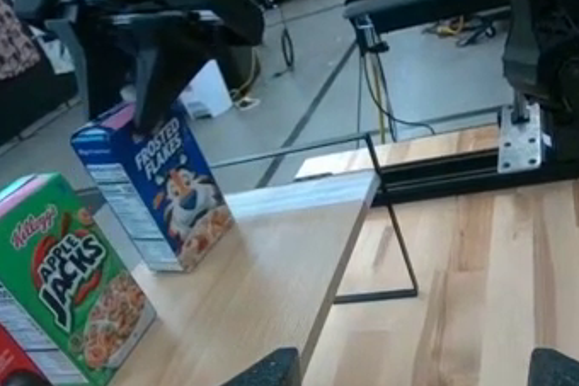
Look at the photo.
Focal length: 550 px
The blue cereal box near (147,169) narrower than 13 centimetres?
yes

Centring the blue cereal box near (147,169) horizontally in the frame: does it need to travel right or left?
right

